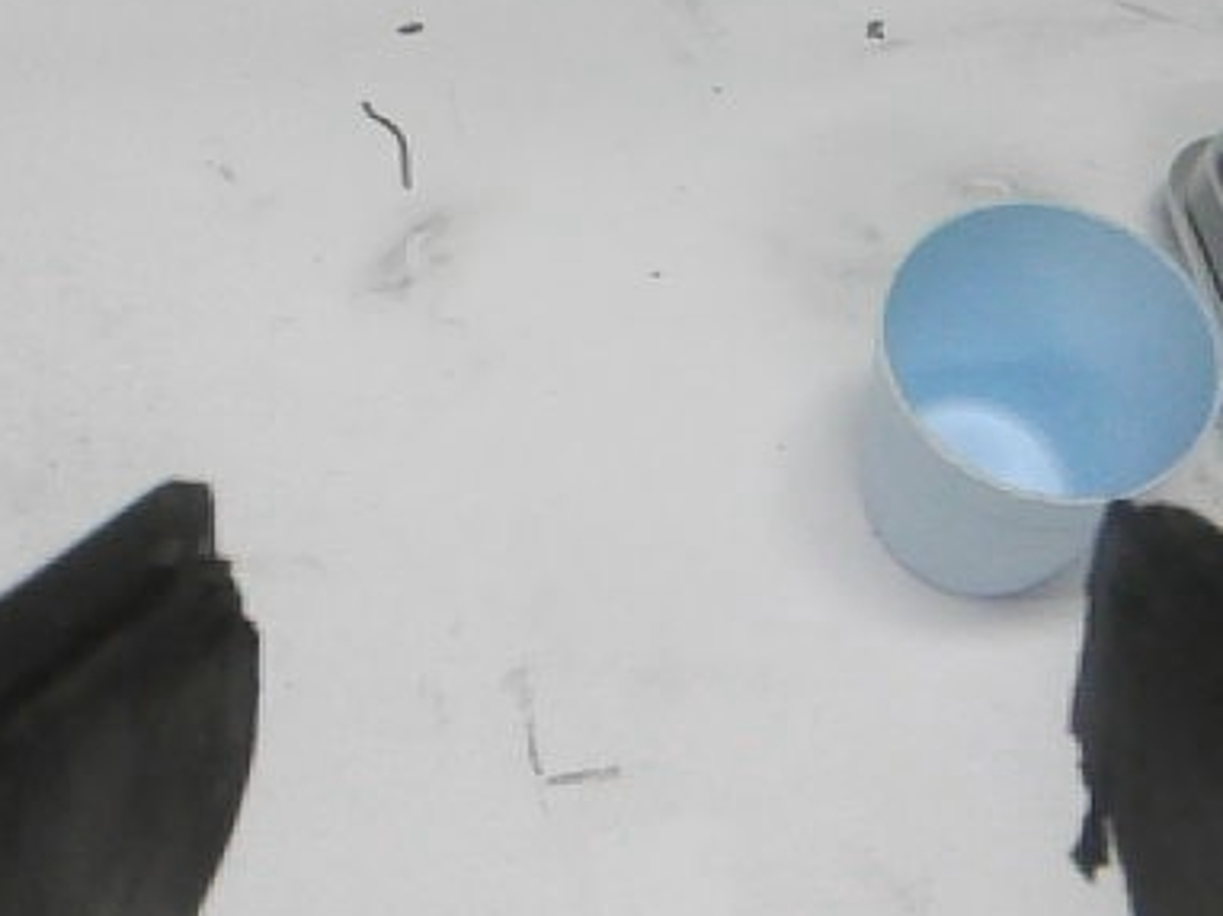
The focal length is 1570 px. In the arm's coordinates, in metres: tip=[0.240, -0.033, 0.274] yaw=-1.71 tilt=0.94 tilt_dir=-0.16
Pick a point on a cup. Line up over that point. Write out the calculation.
Cup: at (1051, 363)
Where the gripper would land: below the image
Gap right in the image ≈ 0.107 m
Gap up in the image ≈ 0.160 m
Image right, in the arm's axes = (cos(yaw), sin(yaw)) = (cos(-1.71), sin(-1.71)) = (-0.139, -0.990)
Image up, in the arm's axes = (-sin(yaw), cos(yaw)) = (0.990, -0.139)
Move = gap right × image right + gap up × image up = 0.107 × (-0.139, -0.990) + 0.160 × (0.990, -0.139) = (0.144, -0.128) m
Goal = tip + move = (0.240, -0.033) + (0.144, -0.128) = (0.384, -0.161) m
Distance to move = √(0.144² + (-0.128)²) = 0.193 m
Lined up before moving (within 0.02 m)? 0.193 ≥ 0.02, so no
